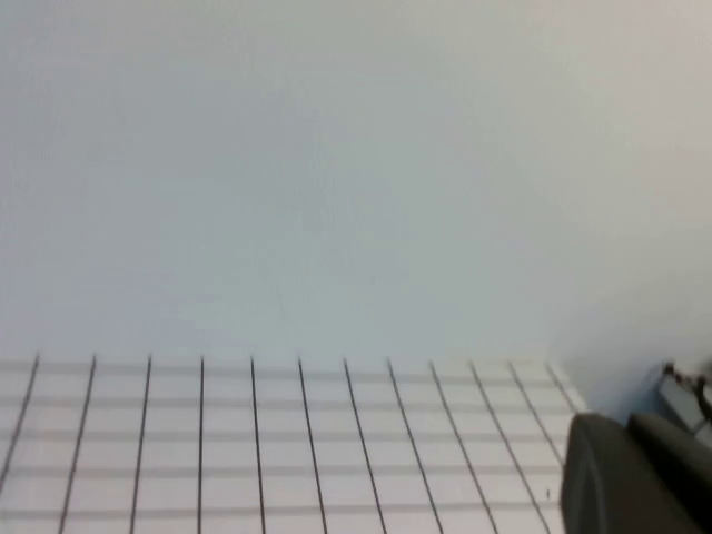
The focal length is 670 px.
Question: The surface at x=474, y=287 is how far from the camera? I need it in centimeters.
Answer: 68.2 centimeters

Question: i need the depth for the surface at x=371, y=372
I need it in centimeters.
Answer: 70.0 centimeters

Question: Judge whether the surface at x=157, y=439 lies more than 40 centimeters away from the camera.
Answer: Yes

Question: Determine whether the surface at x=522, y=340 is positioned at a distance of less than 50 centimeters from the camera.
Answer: No

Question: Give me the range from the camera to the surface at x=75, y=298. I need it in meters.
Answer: 0.591 meters

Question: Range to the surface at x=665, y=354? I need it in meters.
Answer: 0.812 meters

